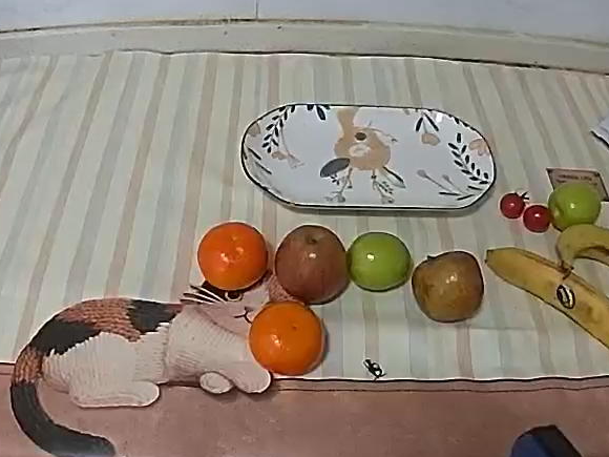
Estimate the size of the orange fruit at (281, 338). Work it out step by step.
Real span: about 6.3 cm
Edges: (249, 338), (324, 338)
Span in pixels = 324 - 249 = 75 px
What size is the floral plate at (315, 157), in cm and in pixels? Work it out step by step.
Real span: about 28.3 cm
Edges: (241, 154), (494, 161)
Span in pixels = sqrt((494 - 241)^2 + (161 - 154)^2) = 253 px
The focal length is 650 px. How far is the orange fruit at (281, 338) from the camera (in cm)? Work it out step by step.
Distance from the camera = focal length * real span / span in pixels = 650 * 6.3 / 75 = 54.6 cm
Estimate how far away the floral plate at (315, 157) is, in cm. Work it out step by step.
Distance from the camera = focal length * real span / span in pixels = 650 * 28.3 / 253 = 72.7 cm
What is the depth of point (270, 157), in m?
0.705
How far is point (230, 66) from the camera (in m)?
0.827
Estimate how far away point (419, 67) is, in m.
0.824
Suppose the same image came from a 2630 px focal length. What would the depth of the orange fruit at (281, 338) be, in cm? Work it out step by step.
Distance from the camera = focal length * real span / span in pixels = 2630 * 6.3 / 75 = 220.9 cm
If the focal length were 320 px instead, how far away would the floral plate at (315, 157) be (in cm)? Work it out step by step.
Distance from the camera = focal length * real span / span in pixels = 320 * 28.3 / 253 = 35.8 cm
